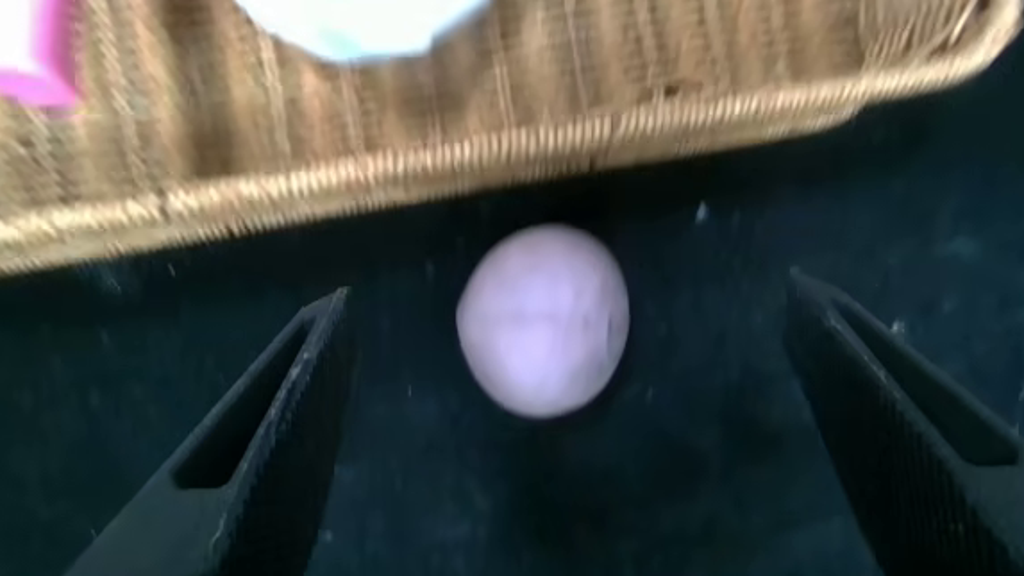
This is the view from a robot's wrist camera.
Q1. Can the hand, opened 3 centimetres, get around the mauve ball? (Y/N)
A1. N.

